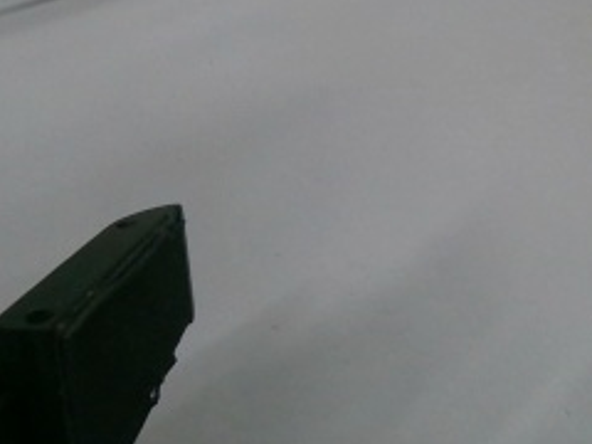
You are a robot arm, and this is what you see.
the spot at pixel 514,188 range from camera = 15.8 centimeters.
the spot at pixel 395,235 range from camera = 14.8 centimeters.
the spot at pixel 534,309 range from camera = 13.7 centimeters.
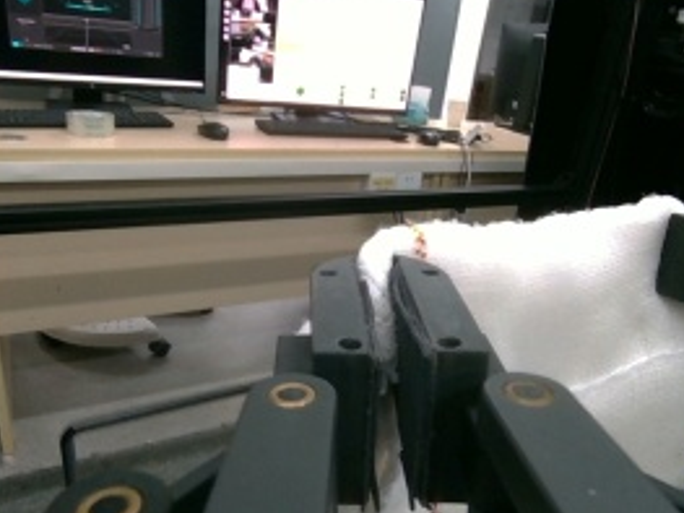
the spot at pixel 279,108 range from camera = 171.2 centimeters.
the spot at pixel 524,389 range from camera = 7.1 centimeters.
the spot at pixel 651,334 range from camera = 16.6 centimeters.
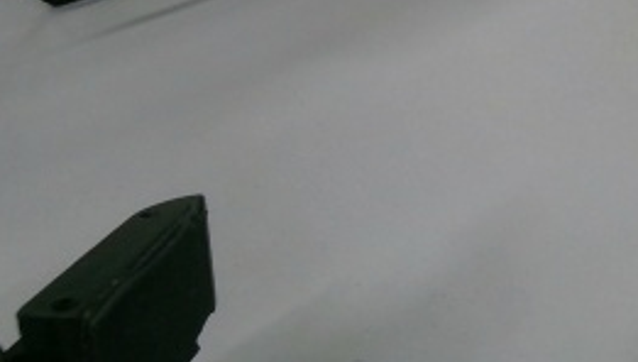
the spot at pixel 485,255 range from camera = 14.3 centimeters.
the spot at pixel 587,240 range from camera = 14.5 centimeters.
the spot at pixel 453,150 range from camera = 16.6 centimeters.
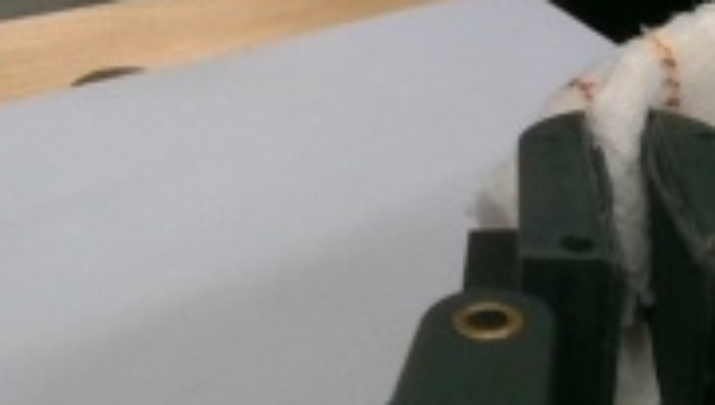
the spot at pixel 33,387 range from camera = 27.4 centimeters.
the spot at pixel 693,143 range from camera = 9.3 centimeters.
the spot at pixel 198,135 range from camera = 37.7 centimeters.
